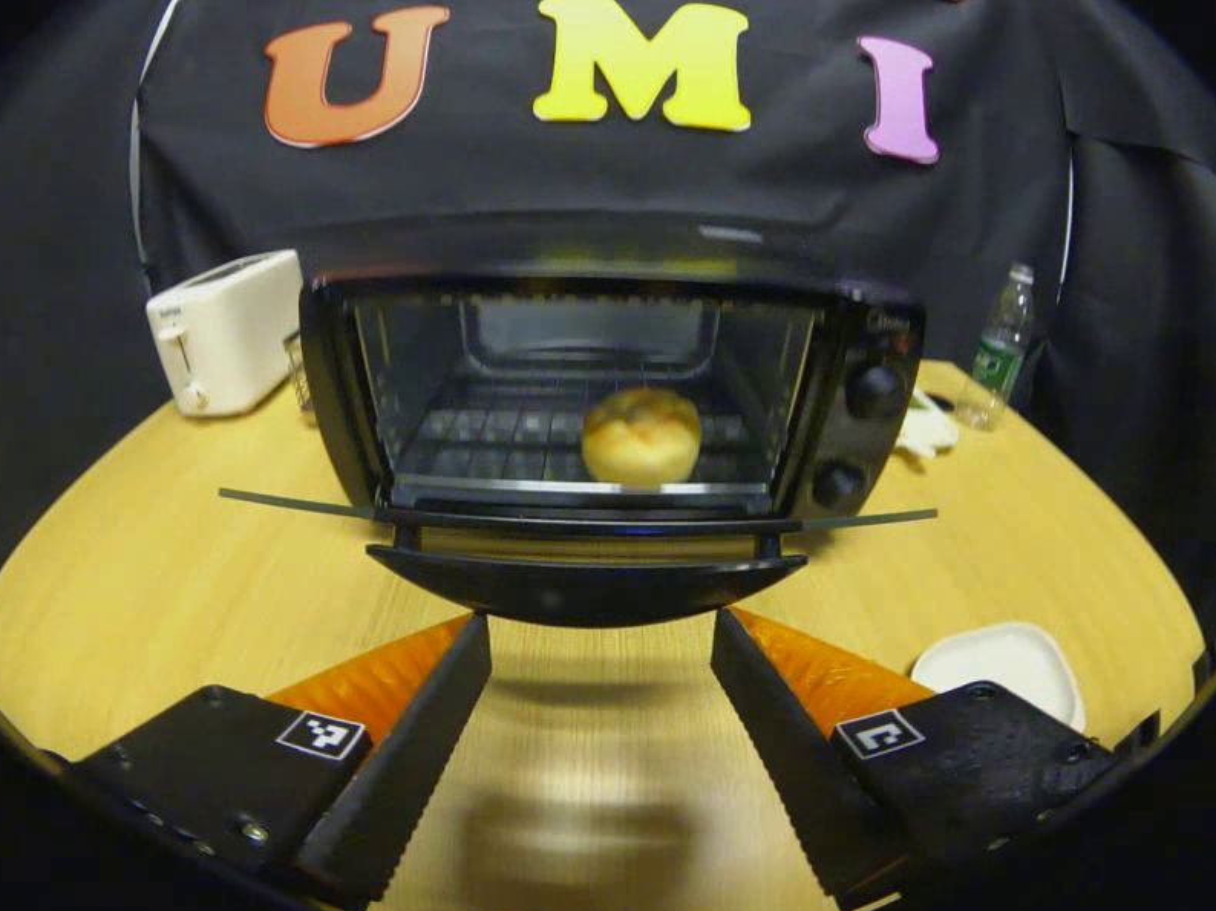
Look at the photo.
estimated width of the round bread bun	66 millimetres
sensor-to-bottle distance	372 millimetres
estimated depth of the white toaster	356 millimetres
